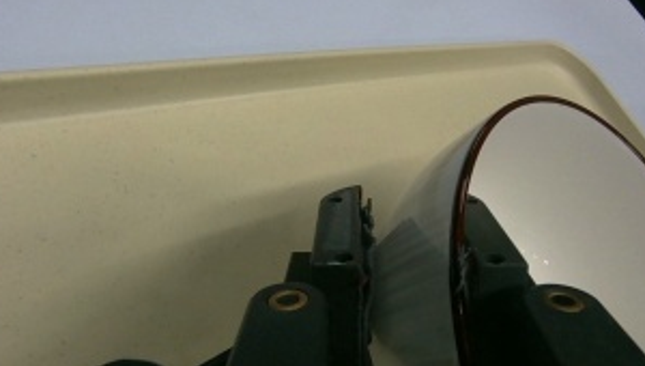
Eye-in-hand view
> Depth to the bowl, please.
about 17.1 cm
